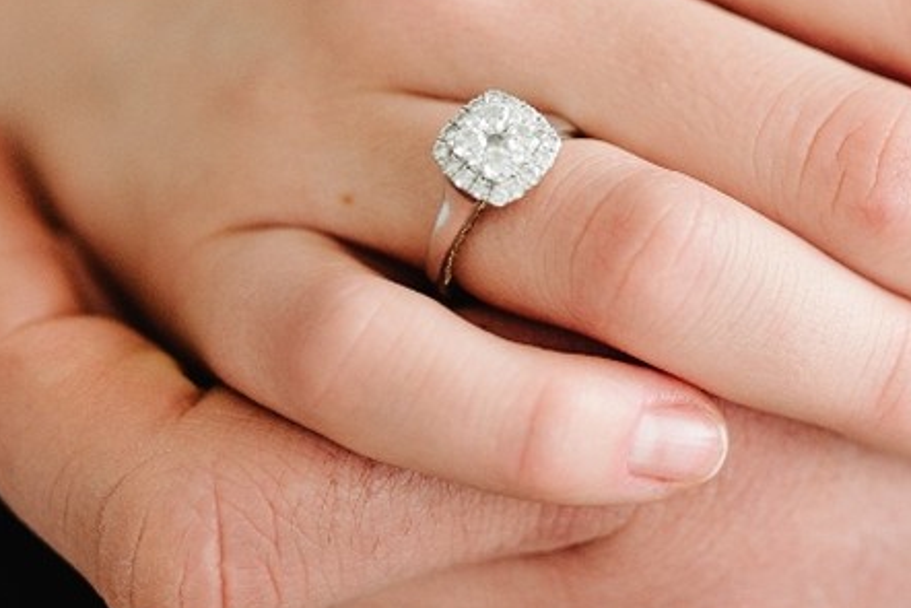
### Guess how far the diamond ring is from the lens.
That's 21.3 centimetres.

